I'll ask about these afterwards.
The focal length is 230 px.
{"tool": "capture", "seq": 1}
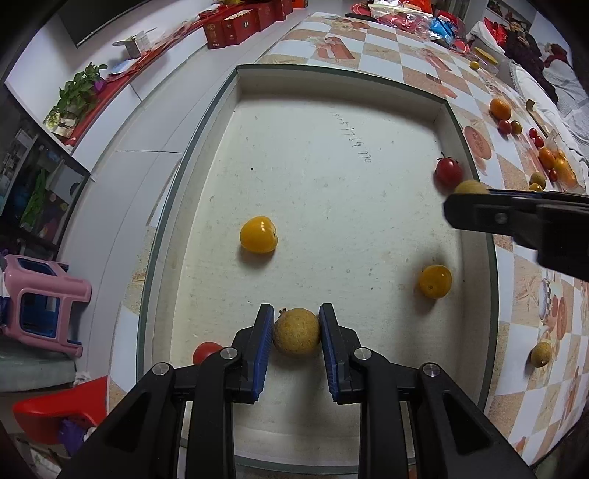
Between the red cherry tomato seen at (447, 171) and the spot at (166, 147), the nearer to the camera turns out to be the red cherry tomato seen at (447, 171).
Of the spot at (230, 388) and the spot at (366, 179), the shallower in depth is the spot at (230, 388).
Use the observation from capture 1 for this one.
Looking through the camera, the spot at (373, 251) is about 0.141 metres away.
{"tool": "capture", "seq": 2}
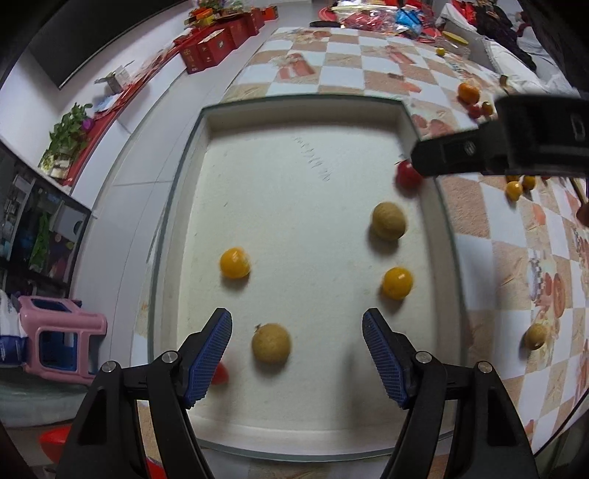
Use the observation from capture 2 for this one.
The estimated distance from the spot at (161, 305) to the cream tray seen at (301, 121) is 0.215 metres.
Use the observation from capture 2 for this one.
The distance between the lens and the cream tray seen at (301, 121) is 0.210 metres.
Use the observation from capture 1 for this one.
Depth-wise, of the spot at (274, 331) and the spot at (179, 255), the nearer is the spot at (274, 331).
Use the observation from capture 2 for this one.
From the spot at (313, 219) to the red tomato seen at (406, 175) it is 0.089 metres.
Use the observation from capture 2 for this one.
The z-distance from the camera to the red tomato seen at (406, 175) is 0.167 metres.
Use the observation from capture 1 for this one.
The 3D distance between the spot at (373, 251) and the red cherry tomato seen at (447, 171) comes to 0.097 metres.
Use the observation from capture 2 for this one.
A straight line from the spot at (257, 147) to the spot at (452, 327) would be 0.226 metres long.
